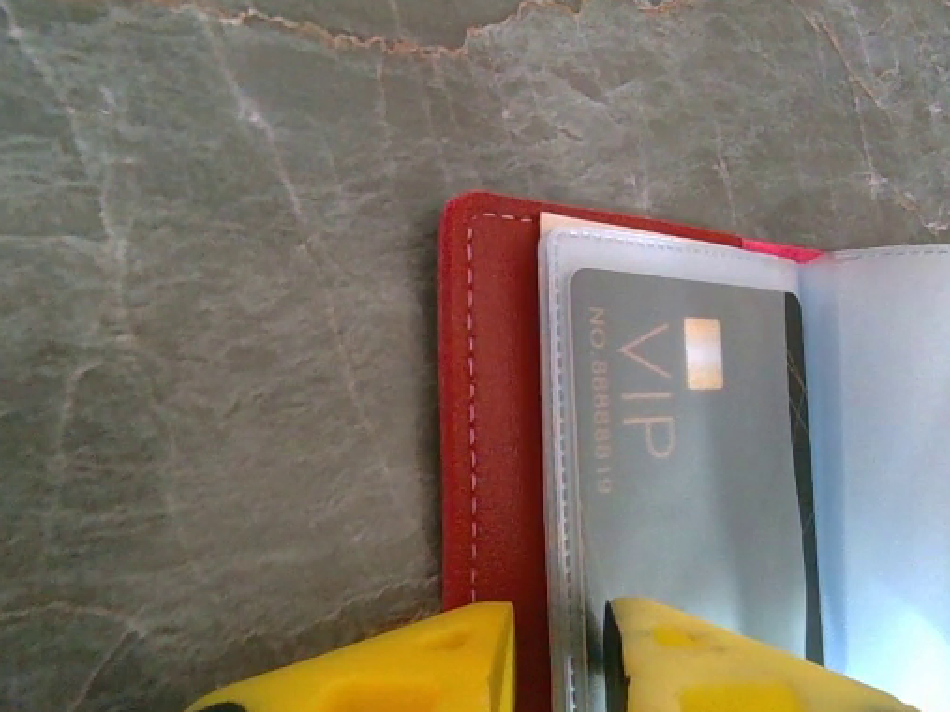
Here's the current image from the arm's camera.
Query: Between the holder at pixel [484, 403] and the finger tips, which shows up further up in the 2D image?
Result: In the 2D image, the holder at pixel [484, 403] appears further up.
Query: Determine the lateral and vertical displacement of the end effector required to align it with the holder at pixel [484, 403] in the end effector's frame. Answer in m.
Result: Move 0.009 meters left and 0.027 meters up.
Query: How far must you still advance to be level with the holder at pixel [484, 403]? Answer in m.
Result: 0.014 meters or so.
